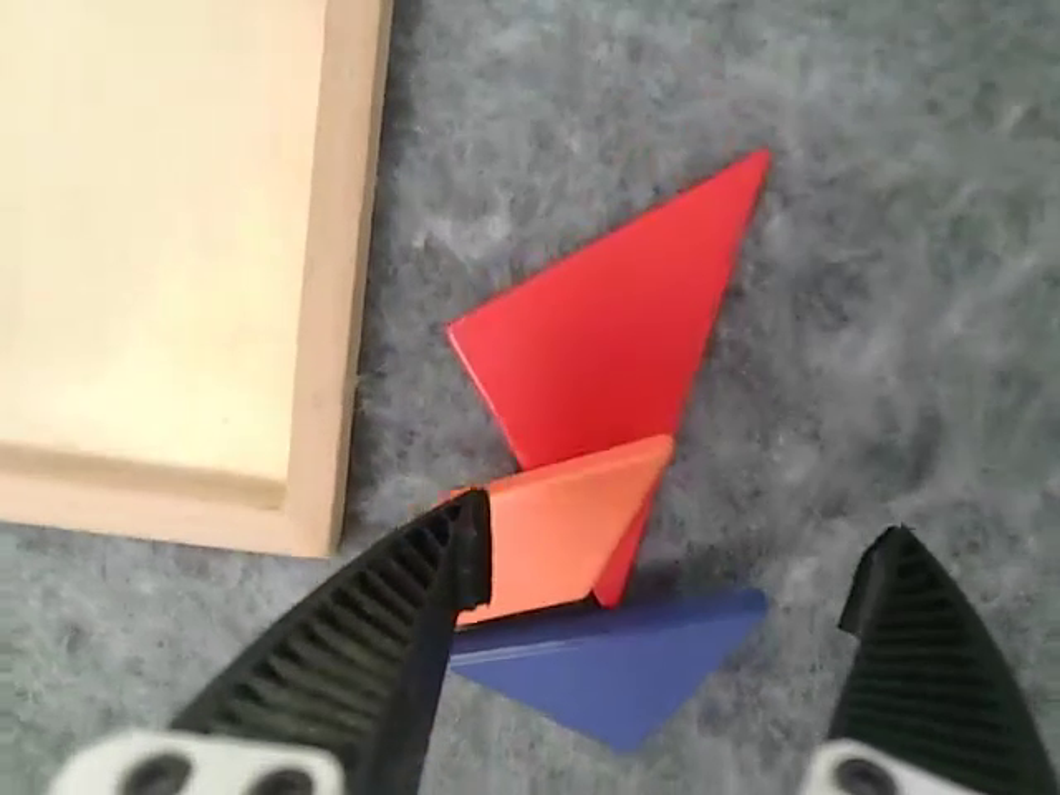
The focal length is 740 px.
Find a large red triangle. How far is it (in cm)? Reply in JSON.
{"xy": [583, 356], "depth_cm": 14.7}
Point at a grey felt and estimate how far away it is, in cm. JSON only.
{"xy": [878, 385], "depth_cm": 15.1}
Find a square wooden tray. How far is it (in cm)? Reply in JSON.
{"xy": [189, 141], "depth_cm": 14.3}
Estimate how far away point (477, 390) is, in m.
0.15
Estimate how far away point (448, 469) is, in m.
0.15
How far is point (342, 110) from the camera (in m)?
0.14
